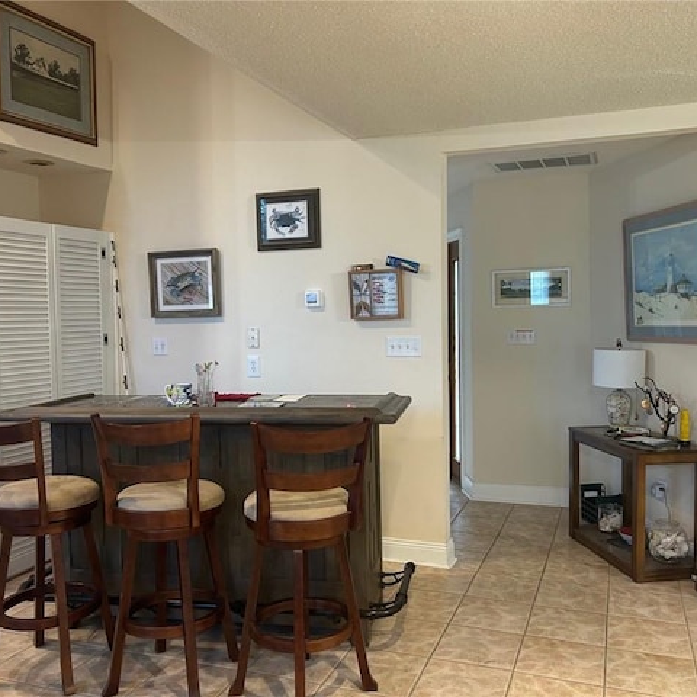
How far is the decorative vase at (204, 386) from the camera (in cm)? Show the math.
Opposite edges: (206, 361), (206, 406)
Actual size ~ 20.3 cm
Size in the image = 406 - 361 = 45 px
Focal length ~ 630 px
Distance from the camera = focal length * actual size / size in the image = 630 * 20.3 / 45 = 284.2 cm
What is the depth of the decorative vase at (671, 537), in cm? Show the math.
Opposite edges: (647, 542), (689, 542)
Actual size ~ 22.7 cm
Size in the image = 689 - 647 = 42 px
Distance from the camera = focal length * actual size / size in the image = 630 * 22.7 / 42 = 340.5 cm
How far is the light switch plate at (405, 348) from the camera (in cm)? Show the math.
Opposite edges: (385, 347), (420, 347)
Actual size ~ 19.7 cm
Size in the image = 420 - 385 = 35 px
Distance from the camera = focal length * actual size / size in the image = 630 * 19.7 / 35 = 354.6 cm
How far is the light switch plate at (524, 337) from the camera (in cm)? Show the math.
Opposite edges: (508, 336), (535, 336)
Actual size ~ 19.9 cm
Size in the image = 535 - 508 = 27 px
Distance from the camera = focal length * actual size / size in the image = 630 * 19.9 / 27 = 464.3 cm
